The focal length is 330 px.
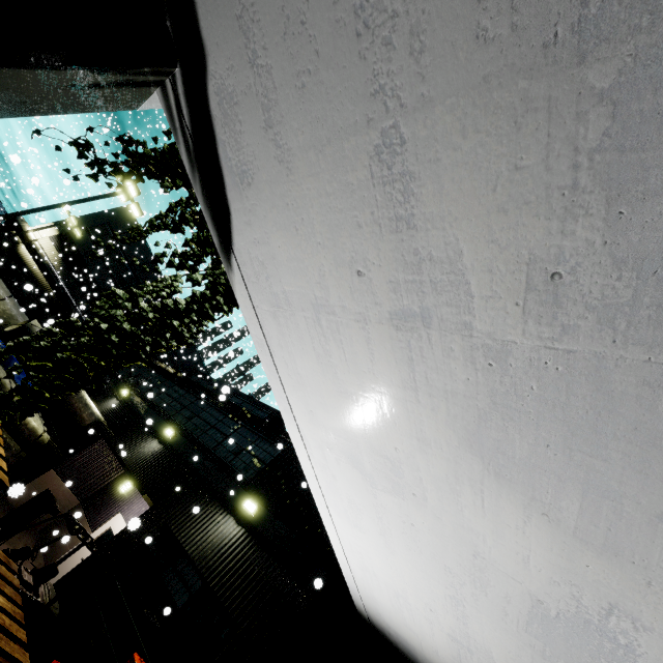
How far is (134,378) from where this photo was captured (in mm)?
19484

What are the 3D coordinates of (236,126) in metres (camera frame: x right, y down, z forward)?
(-0.63, -1.36, 2.20)

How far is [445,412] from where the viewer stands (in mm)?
2141

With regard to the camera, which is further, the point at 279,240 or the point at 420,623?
the point at 420,623

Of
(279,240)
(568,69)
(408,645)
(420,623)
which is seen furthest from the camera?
(408,645)

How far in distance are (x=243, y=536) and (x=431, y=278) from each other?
9.21m

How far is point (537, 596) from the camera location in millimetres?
2387

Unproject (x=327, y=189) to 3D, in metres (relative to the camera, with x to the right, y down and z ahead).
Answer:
(-0.02, -0.83, 1.94)

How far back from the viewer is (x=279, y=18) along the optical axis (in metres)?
1.64

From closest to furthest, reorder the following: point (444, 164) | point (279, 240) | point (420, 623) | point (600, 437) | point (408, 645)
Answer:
point (444, 164)
point (600, 437)
point (279, 240)
point (420, 623)
point (408, 645)

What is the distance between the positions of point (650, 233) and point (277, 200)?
6.36 ft

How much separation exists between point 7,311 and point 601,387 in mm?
24703

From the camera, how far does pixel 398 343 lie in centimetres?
214

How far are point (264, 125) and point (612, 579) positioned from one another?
131 inches

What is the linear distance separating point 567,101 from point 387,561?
4.50 meters

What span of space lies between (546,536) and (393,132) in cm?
249

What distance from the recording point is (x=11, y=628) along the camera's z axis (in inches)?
141

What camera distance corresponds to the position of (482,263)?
5.04 ft

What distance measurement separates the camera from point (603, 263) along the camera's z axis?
1235 millimetres

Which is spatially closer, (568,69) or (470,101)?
(568,69)

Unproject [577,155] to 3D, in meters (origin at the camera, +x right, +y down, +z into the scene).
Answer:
(0.85, -0.61, 1.14)

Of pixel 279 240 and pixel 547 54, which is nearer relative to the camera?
pixel 547 54

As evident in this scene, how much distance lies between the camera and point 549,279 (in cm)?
138
